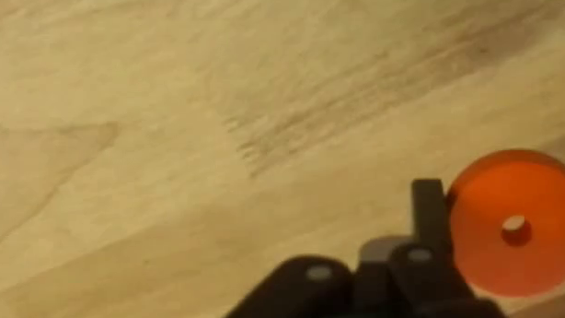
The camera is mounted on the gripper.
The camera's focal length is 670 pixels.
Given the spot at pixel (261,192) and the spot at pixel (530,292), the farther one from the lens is the spot at pixel (261,192).
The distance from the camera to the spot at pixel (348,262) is 23.7 cm.
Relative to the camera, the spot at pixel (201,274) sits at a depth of 25.2 cm.
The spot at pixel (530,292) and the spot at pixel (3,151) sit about 18.5 cm from each other.
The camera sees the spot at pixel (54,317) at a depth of 27.3 cm.
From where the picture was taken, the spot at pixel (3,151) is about 25.2 cm away.
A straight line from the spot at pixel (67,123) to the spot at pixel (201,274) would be 6.9 cm long.
